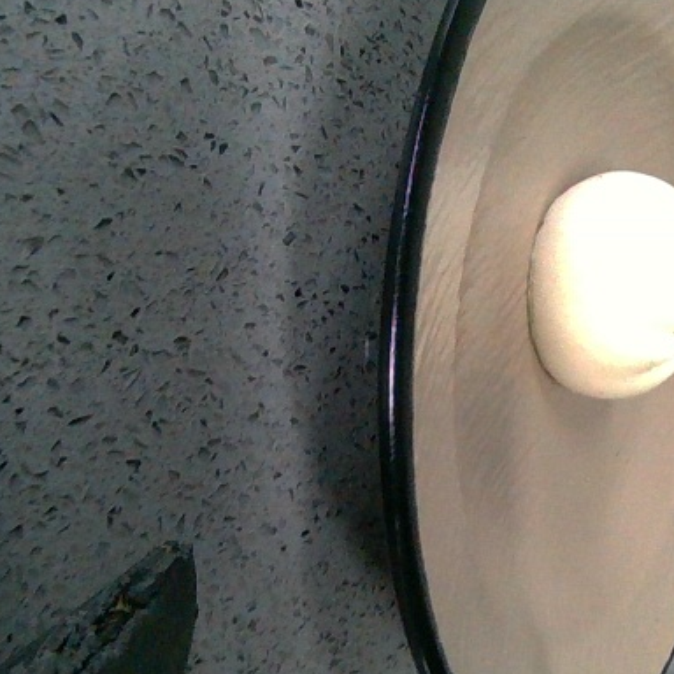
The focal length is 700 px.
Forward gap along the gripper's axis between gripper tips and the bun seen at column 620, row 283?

7.8 centimetres.

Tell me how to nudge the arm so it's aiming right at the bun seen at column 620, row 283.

Right: 4.0 centimetres, then up: 1.4 centimetres.

